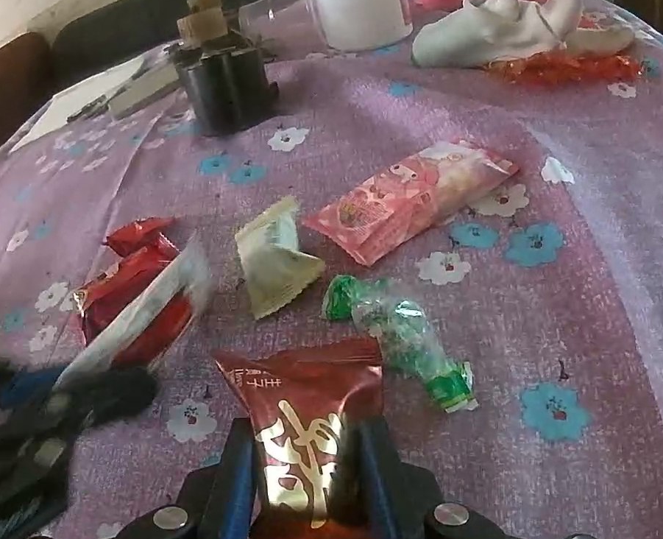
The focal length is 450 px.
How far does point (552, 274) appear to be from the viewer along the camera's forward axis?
161 millimetres

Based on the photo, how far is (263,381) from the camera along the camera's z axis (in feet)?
0.387

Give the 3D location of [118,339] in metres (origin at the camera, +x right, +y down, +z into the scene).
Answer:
(-0.076, 0.024, 0.149)

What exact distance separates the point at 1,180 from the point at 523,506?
0.586 m

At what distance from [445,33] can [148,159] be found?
0.767 ft

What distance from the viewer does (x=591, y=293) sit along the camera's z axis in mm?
147

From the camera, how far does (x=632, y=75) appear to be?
0.789 feet

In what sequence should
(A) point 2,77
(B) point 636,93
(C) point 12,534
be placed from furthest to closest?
(A) point 2,77
(B) point 636,93
(C) point 12,534

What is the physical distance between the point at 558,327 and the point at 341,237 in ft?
0.305

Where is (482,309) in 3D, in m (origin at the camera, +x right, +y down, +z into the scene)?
(0.055, 0.014, 0.158)

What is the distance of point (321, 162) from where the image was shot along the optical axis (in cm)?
25.2

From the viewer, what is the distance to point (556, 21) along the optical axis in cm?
23.9

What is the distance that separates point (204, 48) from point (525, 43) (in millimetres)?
218

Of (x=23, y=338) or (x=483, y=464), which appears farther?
(x=23, y=338)

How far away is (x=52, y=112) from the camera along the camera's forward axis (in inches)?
22.70

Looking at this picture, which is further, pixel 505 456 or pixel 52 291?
pixel 52 291

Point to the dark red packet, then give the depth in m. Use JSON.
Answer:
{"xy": [305, 434], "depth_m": 0.106}

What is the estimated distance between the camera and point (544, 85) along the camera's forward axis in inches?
10.00
